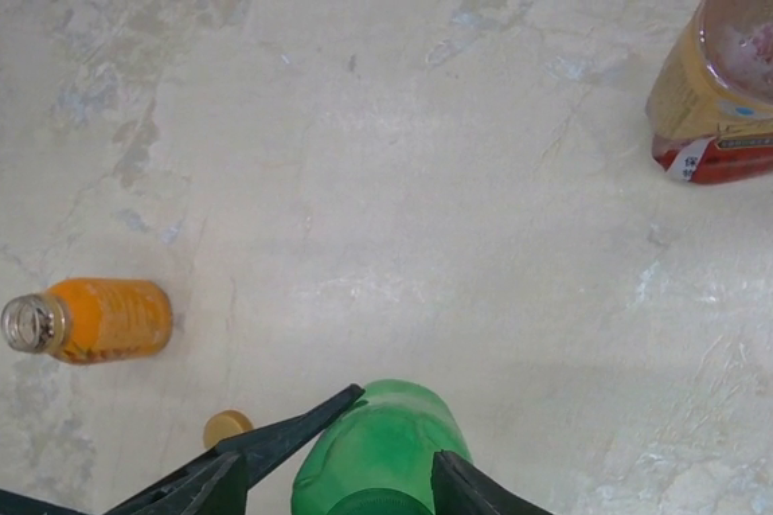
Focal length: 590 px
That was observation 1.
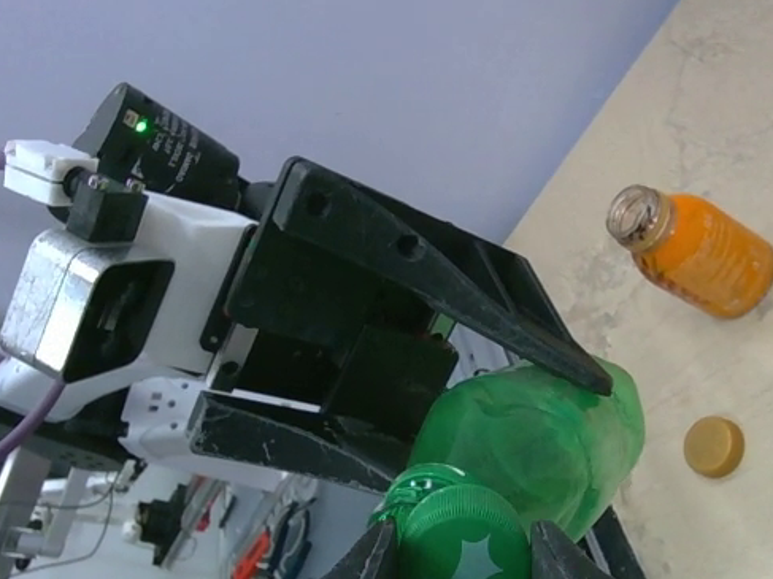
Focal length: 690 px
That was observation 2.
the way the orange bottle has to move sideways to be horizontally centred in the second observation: left.
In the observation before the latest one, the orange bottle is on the left.
